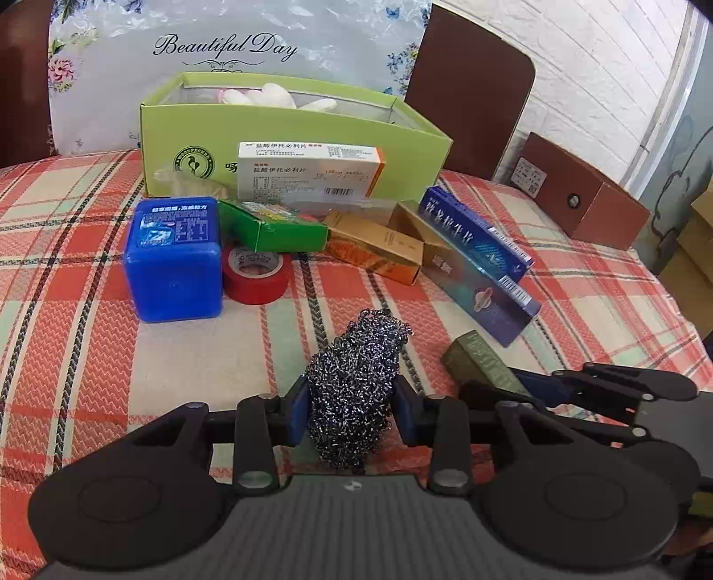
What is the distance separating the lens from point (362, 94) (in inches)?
14.19

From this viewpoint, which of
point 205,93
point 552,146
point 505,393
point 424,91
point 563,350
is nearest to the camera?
point 505,393

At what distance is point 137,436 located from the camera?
70 millimetres

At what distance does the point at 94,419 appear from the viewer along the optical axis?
4.80 inches

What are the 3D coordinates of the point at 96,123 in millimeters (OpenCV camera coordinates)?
(-324, -226, 279)

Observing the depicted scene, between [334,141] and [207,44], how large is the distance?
0.22 metres

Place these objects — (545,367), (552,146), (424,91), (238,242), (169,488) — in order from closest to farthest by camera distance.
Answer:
(169,488) < (238,242) < (545,367) < (424,91) < (552,146)

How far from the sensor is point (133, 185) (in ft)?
0.83

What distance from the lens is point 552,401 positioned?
6.65 inches

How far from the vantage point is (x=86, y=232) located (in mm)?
200

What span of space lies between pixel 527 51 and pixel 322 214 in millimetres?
459

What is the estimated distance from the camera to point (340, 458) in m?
0.13

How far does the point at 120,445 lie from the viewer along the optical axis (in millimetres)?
62

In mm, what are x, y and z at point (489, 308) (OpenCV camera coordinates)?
(104, 5, 238)

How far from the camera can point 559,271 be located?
13.99 inches

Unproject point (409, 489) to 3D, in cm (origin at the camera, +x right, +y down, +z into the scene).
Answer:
(1.1, 3.7, 5.7)

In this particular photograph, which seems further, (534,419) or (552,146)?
(552,146)

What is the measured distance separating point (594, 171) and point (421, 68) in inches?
20.20

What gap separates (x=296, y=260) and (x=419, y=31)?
0.35 metres

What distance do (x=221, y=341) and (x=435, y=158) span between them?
9.67 inches

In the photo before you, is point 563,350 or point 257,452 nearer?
point 257,452

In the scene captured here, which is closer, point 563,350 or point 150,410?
point 150,410

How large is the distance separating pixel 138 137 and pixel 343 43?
0.28 metres
